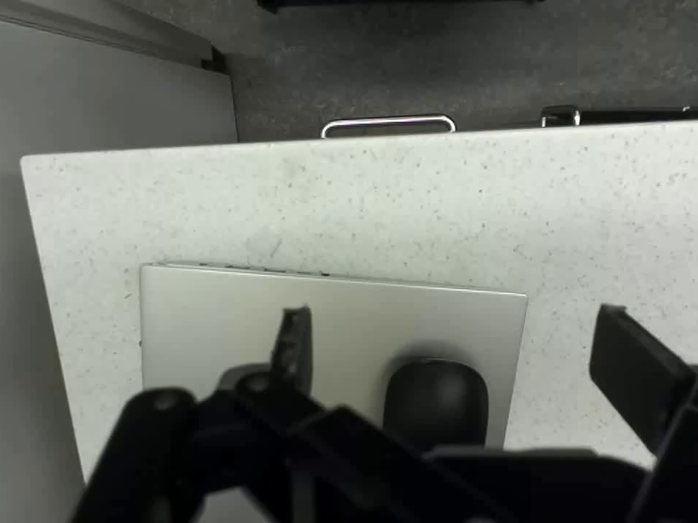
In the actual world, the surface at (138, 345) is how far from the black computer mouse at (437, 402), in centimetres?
It's about 21.1 cm.

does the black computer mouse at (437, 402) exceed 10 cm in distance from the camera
Yes

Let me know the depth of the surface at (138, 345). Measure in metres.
The depth is 0.375 m.

